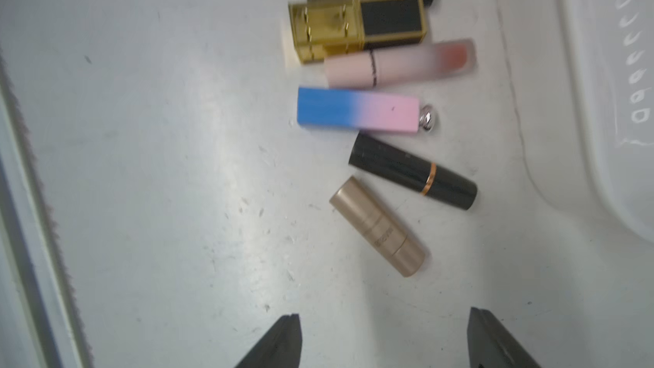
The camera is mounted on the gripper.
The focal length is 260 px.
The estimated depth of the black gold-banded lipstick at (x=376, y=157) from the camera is 15.6 centimetres.
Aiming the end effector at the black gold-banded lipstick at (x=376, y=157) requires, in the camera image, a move up.
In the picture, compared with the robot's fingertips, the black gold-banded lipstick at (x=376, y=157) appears higher.
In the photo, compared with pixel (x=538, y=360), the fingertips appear higher.
